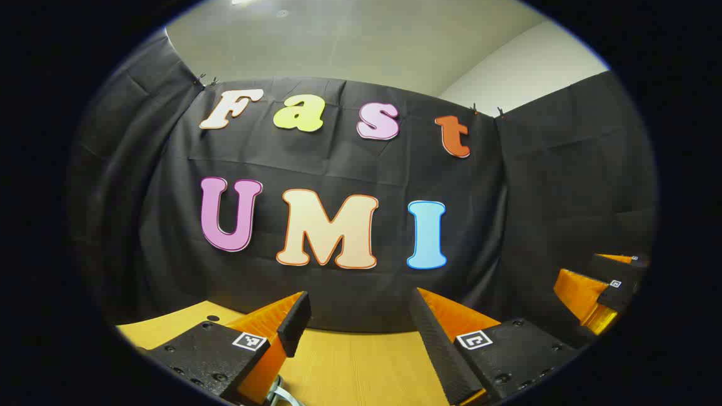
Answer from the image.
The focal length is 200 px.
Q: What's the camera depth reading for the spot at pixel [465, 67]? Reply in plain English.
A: Measured from the camera, the spot at pixel [465, 67] is 1367 millimetres away.
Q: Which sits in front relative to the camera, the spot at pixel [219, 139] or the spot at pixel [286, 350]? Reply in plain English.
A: In the comparison between the spot at pixel [219, 139] and the spot at pixel [286, 350], the closer to the camera is the spot at pixel [286, 350].
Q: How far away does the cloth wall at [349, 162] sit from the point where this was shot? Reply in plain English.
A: The estimated depth of the cloth wall at [349, 162] from the camera is 732 millimetres.
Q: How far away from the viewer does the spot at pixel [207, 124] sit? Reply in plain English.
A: Seen from the camera, the spot at pixel [207, 124] lies at a depth of 683 millimetres.
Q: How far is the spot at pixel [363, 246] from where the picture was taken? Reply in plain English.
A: The photo places the spot at pixel [363, 246] at a depth of 668 millimetres.
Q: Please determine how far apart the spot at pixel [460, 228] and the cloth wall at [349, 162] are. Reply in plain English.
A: The direct distance between the spot at pixel [460, 228] and the cloth wall at [349, 162] works out to 512 millimetres.
